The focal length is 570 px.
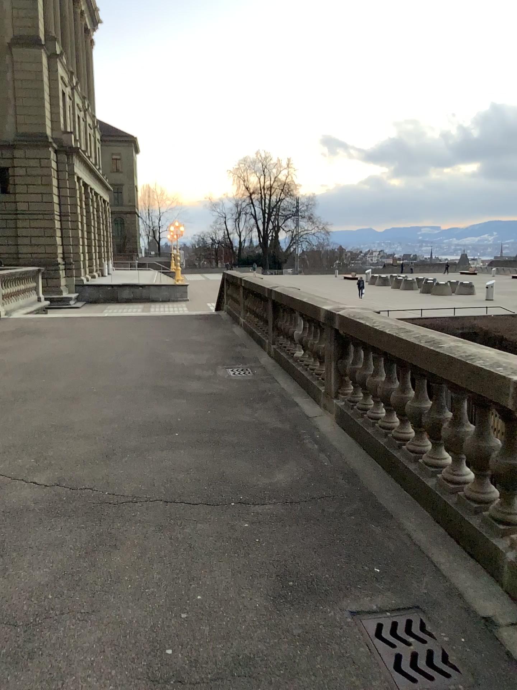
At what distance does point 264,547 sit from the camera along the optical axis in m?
3.13

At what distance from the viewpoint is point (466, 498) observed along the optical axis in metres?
3.24

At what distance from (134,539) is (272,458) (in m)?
1.54

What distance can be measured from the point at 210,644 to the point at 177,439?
2.50m

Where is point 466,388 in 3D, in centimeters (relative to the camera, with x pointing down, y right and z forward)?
(28, 116, 320)

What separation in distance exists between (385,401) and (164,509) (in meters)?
1.99

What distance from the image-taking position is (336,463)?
443 centimetres

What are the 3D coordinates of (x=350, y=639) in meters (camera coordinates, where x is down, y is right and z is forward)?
(1.30, 0.40, 2.47)

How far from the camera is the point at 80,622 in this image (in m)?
2.46

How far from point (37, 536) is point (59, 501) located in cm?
43

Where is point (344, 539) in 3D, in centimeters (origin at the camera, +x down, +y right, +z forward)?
(115, 50, 327)

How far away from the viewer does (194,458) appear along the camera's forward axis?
14.4 ft

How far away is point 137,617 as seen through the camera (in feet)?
8.25

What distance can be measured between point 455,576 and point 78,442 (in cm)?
303

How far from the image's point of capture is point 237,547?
312 cm

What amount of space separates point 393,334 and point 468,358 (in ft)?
2.97

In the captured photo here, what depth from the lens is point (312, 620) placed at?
8.44ft

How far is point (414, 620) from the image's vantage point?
2.60 meters
